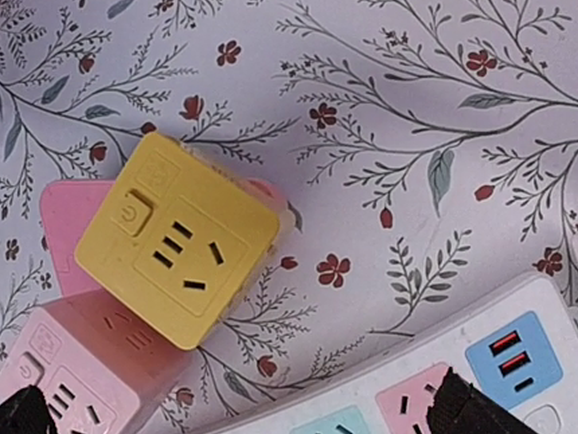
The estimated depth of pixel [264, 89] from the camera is 25.2 cm.
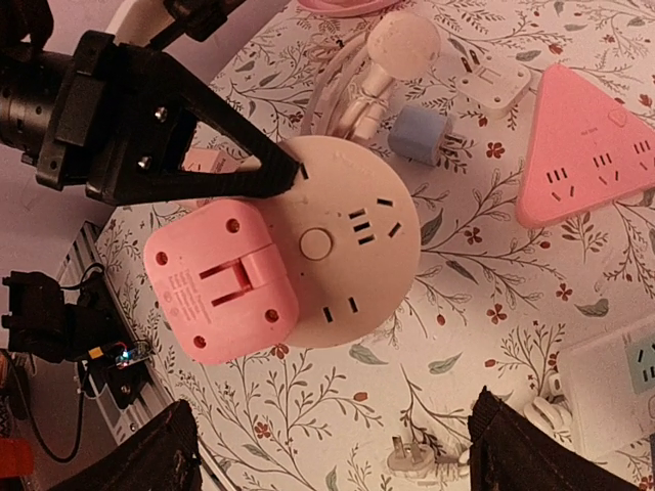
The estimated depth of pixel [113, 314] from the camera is 38.0 cm.
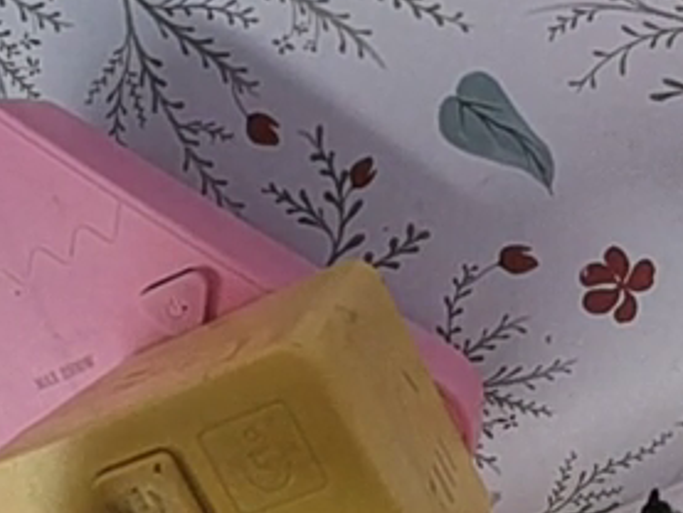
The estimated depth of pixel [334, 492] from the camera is 10.4 cm.
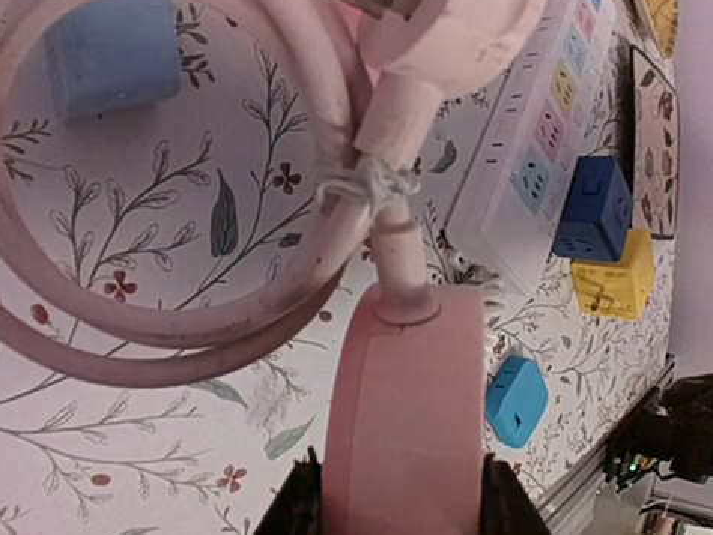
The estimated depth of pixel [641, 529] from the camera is 80.2 cm.
